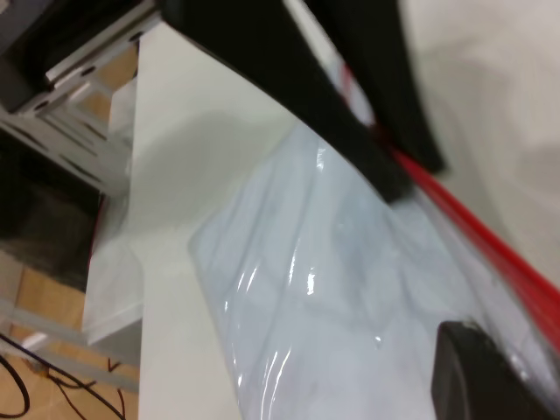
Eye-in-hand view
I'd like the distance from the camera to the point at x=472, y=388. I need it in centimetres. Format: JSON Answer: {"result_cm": 9.4}
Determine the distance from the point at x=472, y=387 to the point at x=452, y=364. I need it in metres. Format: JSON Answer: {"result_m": 0.009}
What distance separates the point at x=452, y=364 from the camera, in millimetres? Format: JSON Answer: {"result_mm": 103}
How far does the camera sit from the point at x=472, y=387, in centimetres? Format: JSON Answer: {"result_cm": 9.5}
